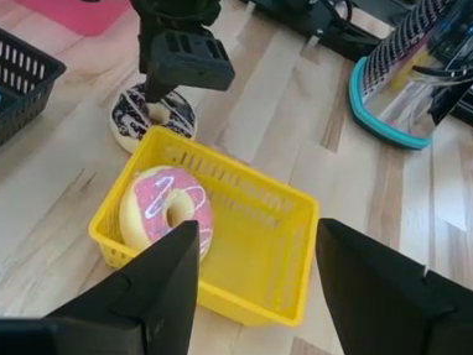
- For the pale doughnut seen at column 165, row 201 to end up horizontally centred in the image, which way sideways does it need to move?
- Right.
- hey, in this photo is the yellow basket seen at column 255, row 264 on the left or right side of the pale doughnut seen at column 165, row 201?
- Right.
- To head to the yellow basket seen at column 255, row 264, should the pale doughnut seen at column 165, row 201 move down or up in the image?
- Down.
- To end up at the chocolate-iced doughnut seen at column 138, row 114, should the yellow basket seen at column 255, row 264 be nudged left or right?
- Left.
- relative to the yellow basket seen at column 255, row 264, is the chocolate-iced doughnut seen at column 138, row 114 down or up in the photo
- Up.
